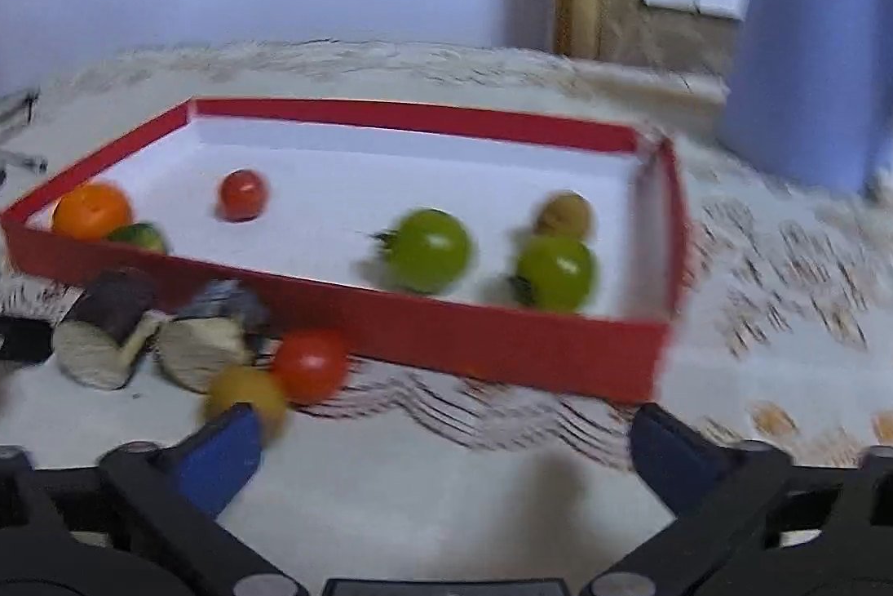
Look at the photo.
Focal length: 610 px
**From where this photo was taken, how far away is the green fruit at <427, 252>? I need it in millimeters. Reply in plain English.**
The distance from the camera to the green fruit at <427, 252> is 235 millimeters.

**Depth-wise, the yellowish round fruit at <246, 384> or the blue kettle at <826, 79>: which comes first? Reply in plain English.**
Looking at the yellowish round fruit at <246, 384> and the blue kettle at <826, 79>, what sits nearer the lens is the yellowish round fruit.

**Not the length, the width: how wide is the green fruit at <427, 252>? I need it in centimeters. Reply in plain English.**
A grasp on the green fruit at <427, 252> requires a jaw opening of about 3 centimeters.

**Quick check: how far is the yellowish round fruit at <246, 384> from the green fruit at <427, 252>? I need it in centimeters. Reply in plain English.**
The actual distance between the yellowish round fruit at <246, 384> and the green fruit at <427, 252> is close to 9 centimeters.

